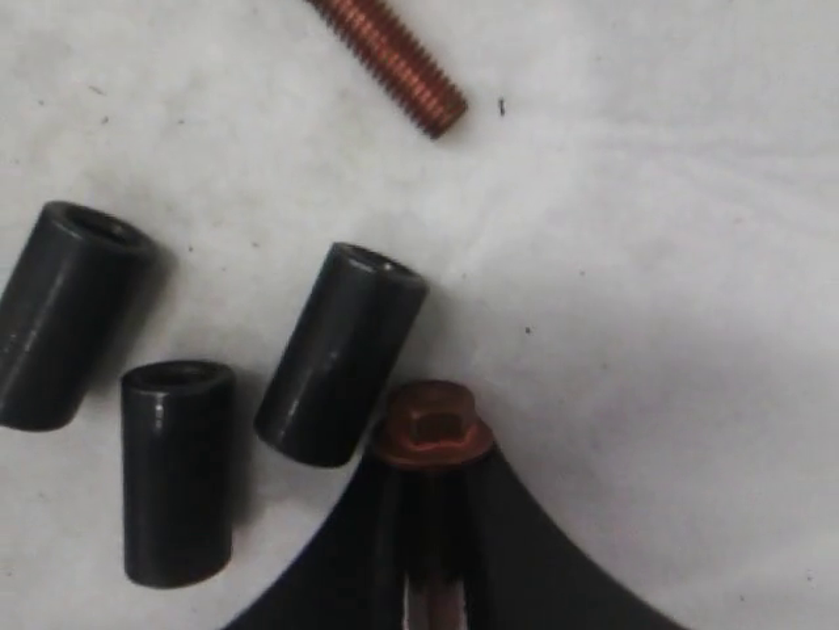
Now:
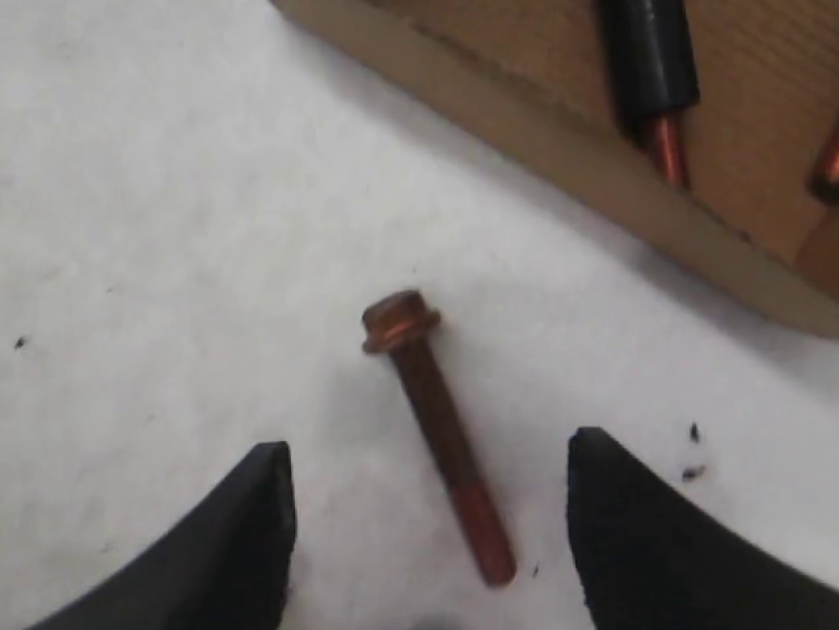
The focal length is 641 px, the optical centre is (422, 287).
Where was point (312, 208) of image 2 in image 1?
out of view
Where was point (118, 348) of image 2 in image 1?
out of view
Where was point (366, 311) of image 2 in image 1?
out of view
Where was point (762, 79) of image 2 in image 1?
out of view
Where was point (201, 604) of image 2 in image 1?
on the gripper
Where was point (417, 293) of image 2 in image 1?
out of view
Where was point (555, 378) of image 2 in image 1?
out of view
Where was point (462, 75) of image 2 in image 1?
out of view
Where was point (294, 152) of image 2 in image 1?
out of view
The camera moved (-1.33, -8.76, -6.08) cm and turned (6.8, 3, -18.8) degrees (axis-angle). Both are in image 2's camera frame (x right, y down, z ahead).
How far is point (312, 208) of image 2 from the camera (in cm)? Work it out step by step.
Match in image 1: out of view, so can't triangulate
Depth ≈ 16.3 cm
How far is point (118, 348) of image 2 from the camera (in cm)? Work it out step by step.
Match in image 1: out of view, so can't triangulate
Depth ≈ 16.3 cm
